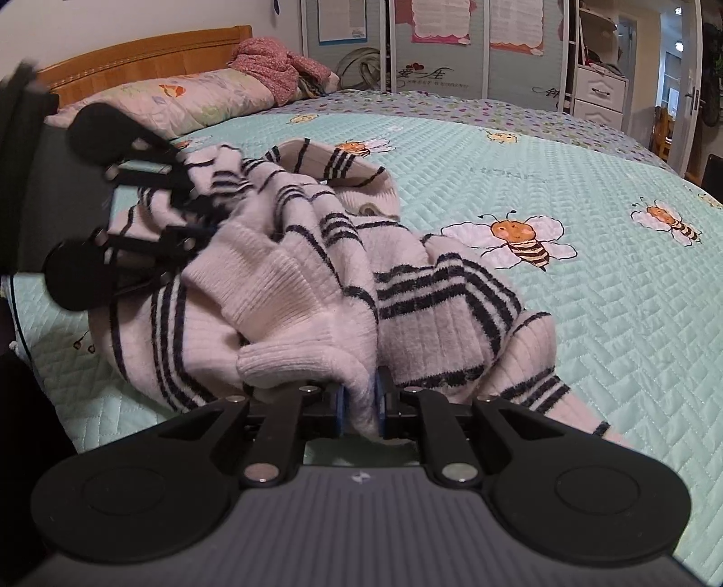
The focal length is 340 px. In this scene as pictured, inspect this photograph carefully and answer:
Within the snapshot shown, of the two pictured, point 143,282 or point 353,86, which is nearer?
point 143,282

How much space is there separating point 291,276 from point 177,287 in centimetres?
7.5

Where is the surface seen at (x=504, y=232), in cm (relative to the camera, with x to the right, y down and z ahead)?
(14.2, -6.3, 31.4)

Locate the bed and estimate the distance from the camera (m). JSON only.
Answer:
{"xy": [587, 280], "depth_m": 0.249}

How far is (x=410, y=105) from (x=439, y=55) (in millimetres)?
1321

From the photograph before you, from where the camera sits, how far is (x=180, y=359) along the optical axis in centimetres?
14.2

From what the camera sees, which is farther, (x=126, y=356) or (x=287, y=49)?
(x=287, y=49)

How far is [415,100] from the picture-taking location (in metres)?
1.185

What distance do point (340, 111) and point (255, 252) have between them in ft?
3.424

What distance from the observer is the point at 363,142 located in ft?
2.062

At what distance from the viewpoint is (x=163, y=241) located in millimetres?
173

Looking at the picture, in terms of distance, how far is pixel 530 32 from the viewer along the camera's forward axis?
1.517 m

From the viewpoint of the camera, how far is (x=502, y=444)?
63 millimetres

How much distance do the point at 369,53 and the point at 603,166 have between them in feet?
7.247

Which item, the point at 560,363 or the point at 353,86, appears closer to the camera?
the point at 560,363

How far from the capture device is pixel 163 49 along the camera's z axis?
43.37 inches

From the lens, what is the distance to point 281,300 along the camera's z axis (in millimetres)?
141

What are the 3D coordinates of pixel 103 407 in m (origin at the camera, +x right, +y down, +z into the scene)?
(-0.165, 0.071, 0.156)
